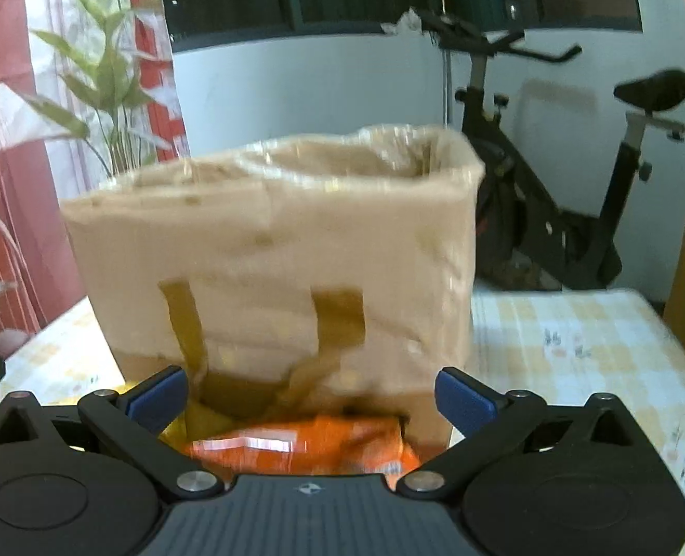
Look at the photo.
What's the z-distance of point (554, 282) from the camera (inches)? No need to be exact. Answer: 49 in
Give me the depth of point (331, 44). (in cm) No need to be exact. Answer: 123 cm
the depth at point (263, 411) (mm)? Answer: 257 mm
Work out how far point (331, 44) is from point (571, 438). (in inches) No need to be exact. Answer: 58 in
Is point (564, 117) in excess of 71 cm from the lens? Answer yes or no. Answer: yes
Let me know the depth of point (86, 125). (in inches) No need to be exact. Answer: 23 in
